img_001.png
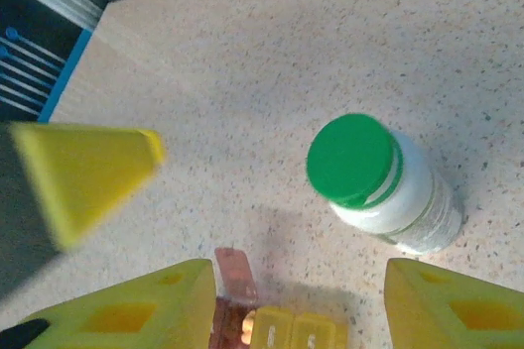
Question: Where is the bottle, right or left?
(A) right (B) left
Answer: A

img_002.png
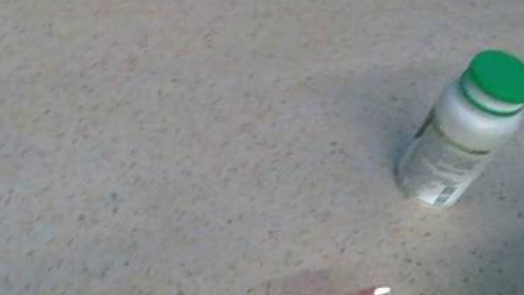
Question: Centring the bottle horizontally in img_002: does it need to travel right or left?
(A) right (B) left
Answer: B

